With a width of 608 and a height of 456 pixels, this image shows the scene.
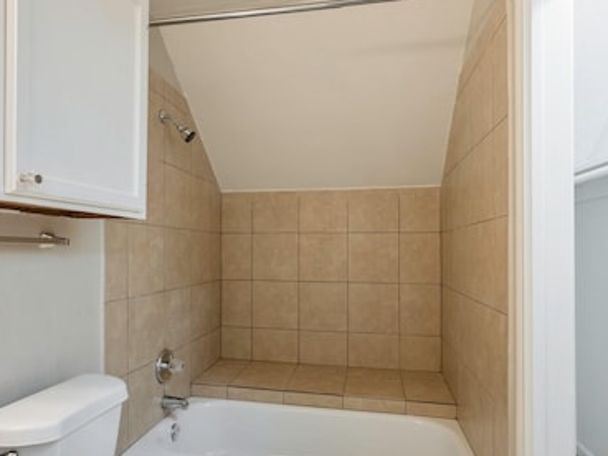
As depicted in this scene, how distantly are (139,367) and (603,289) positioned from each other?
7.81 feet

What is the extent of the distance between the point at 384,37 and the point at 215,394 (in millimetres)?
2020

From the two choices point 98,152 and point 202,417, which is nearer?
point 98,152

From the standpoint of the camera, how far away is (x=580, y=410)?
95.9 inches

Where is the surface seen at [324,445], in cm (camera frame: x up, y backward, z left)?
(-115, -210, -10)

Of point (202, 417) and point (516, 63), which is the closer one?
point (516, 63)

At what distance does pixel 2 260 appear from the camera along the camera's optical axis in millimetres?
1101

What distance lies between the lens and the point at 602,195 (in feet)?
7.41

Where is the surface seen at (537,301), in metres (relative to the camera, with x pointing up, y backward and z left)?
(-0.21, -1.16, -0.64)

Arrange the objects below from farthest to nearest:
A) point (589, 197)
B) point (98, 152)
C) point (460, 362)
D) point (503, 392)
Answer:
point (589, 197)
point (460, 362)
point (503, 392)
point (98, 152)

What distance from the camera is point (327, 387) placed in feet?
7.39

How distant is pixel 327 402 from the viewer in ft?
6.99

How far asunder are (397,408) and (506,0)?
179 centimetres

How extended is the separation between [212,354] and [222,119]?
1.47 m

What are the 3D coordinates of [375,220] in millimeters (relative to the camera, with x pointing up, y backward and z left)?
(39, -2711, -458)

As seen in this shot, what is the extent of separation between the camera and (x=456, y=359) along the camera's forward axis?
2051 mm

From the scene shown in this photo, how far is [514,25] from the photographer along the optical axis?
4.15ft

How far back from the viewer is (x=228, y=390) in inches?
86.9

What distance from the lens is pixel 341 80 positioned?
2134mm

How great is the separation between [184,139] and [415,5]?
126cm

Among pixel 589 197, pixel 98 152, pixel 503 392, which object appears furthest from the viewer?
pixel 589 197

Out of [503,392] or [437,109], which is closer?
[503,392]

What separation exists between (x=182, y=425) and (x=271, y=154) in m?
1.62
